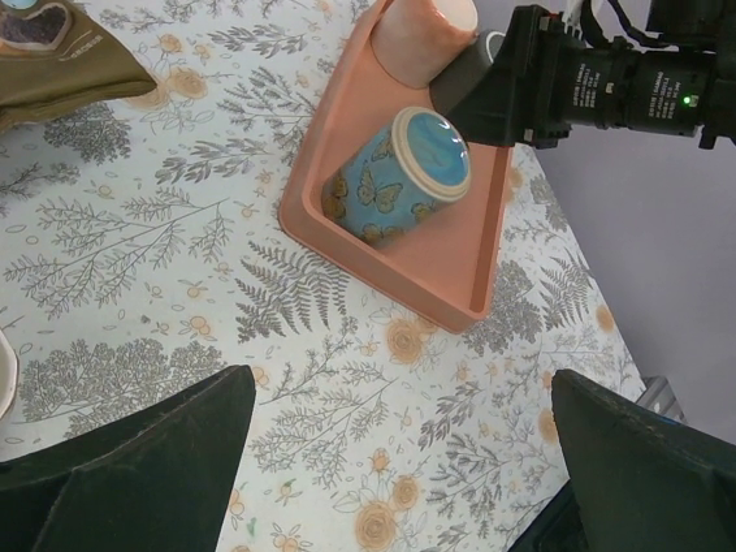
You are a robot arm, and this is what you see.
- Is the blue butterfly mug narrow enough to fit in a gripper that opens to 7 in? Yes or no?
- Yes
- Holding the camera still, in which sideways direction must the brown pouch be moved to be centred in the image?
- Right
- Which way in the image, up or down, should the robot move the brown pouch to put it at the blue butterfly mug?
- Down
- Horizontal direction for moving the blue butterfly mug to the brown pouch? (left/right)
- Left
